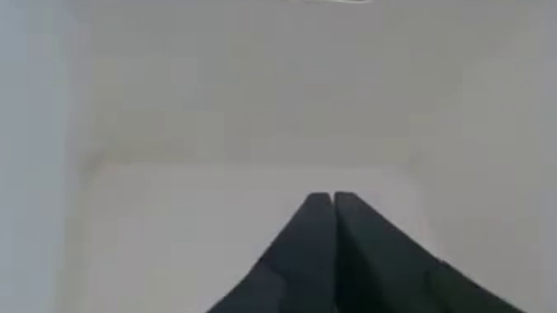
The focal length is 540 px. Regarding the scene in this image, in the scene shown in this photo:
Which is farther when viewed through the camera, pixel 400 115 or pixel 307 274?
pixel 400 115

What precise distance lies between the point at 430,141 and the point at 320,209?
32.5 cm

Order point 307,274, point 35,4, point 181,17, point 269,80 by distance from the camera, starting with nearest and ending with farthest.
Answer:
1. point 307,274
2. point 35,4
3. point 181,17
4. point 269,80

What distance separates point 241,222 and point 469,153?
17.0 cm

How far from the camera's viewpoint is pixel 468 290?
0.228ft

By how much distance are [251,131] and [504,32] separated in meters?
0.179

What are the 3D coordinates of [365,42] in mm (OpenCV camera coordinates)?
(52, -69, 321)

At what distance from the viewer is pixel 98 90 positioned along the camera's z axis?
0.333 metres

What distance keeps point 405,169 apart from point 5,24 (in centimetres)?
31.6

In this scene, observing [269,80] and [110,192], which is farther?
[110,192]

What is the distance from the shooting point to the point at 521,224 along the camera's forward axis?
1.072 feet

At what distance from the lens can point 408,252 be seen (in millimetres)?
81

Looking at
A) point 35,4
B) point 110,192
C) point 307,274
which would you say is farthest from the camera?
point 110,192

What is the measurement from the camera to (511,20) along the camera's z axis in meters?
0.309

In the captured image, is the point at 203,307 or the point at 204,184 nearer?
the point at 203,307

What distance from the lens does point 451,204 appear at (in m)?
0.393

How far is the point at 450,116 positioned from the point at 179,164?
0.665ft

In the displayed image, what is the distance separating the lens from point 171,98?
0.353 meters

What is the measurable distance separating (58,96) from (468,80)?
254 millimetres

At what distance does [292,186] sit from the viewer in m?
0.421

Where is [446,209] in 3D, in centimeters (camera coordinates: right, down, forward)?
(12.5, 3.9, 40.0)

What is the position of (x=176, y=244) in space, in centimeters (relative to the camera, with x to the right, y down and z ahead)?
(-7.2, 6.2, 37.9)

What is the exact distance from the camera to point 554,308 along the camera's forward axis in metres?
0.301
